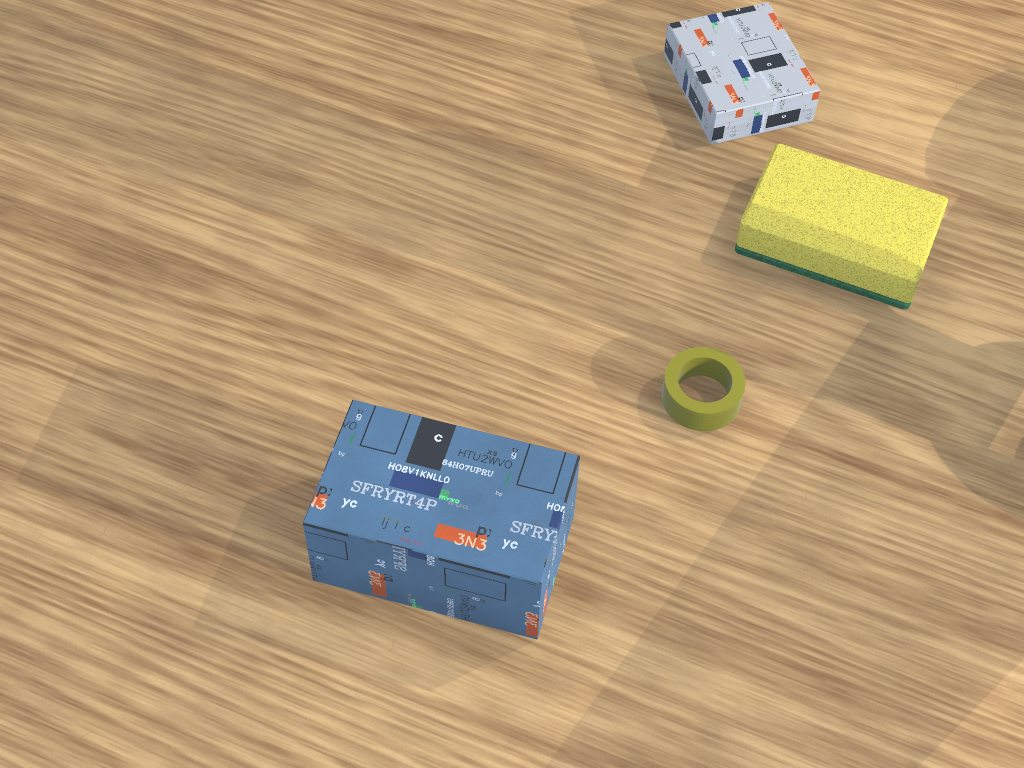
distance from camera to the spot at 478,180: 105.6 centimetres.
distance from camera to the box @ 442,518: 83.8 centimetres.
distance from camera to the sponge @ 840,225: 100.0 centimetres.
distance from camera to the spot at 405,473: 85.3 centimetres.
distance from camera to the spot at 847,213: 100.5 centimetres.
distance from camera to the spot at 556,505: 84.4 centimetres.
